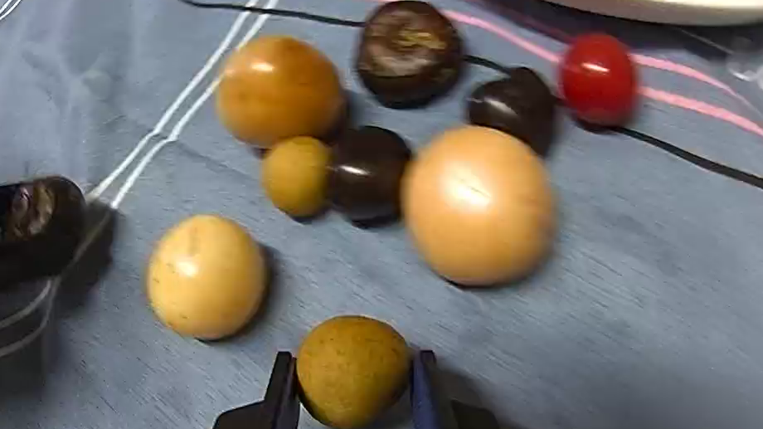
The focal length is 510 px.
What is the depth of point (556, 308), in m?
0.14
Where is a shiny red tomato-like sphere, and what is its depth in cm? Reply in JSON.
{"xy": [595, 78], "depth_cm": 14.6}
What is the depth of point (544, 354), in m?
0.14
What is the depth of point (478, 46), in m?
0.19
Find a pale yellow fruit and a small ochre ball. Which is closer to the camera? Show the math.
Pale yellow fruit: at (206, 275), depth ~ 14.1 cm
Small ochre ball: at (297, 176), depth ~ 16.3 cm
Depths: 14.1 < 16.3
Answer: pale yellow fruit
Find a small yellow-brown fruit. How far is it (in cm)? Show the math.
Location: (353, 371)
Endpoints: (306, 406), (395, 331)
Apparent span = sqrt((395 - 306)**2 + (406 - 331)**2) = 116 px
Actual span ~ 2.8 cm
Distance from the camera = focal length * actual span / apparent span = 510 * 2.8 / 116 = 12.3 cm
